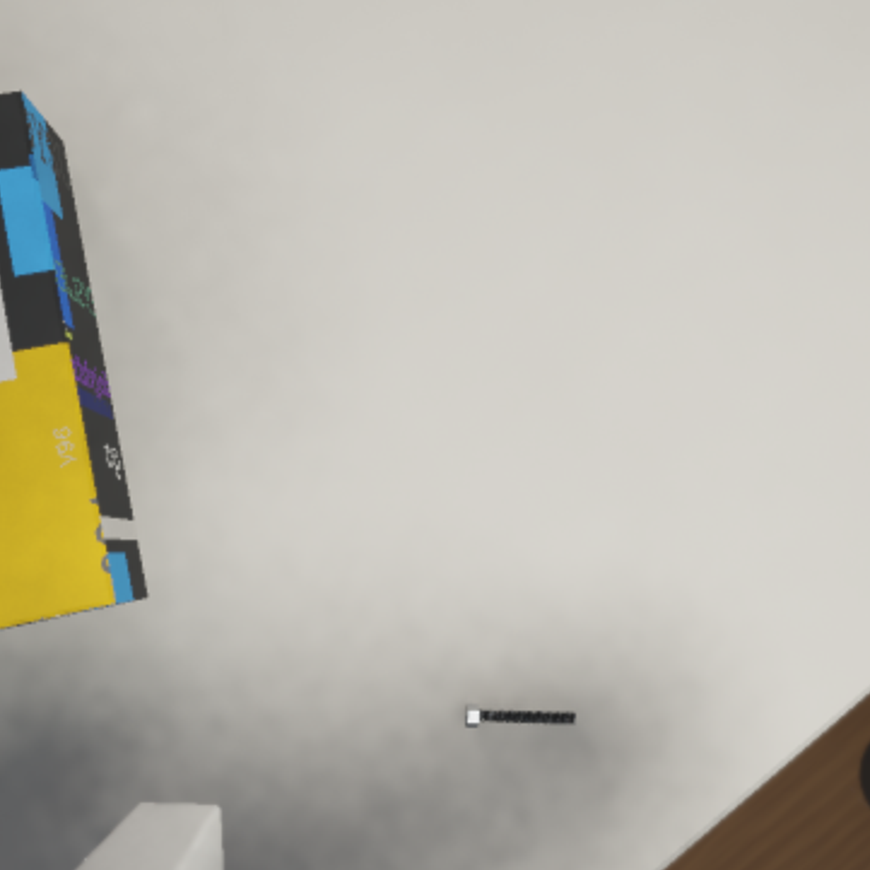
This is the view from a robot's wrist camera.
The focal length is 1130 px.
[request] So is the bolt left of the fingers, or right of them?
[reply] left
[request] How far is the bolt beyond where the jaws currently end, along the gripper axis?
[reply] roughly 11.3 cm
